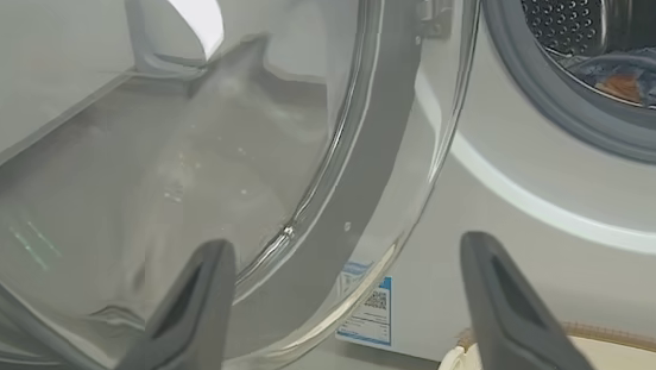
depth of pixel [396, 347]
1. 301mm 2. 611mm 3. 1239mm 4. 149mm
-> 2. 611mm
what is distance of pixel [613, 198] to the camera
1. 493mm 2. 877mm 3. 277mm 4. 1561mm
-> 1. 493mm
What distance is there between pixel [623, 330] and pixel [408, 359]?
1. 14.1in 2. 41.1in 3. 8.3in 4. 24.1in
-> 3. 8.3in
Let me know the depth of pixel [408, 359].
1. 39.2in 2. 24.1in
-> 2. 24.1in
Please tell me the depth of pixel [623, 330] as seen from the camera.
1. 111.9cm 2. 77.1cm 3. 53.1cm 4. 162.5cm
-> 3. 53.1cm
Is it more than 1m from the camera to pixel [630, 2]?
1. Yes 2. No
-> 2. No
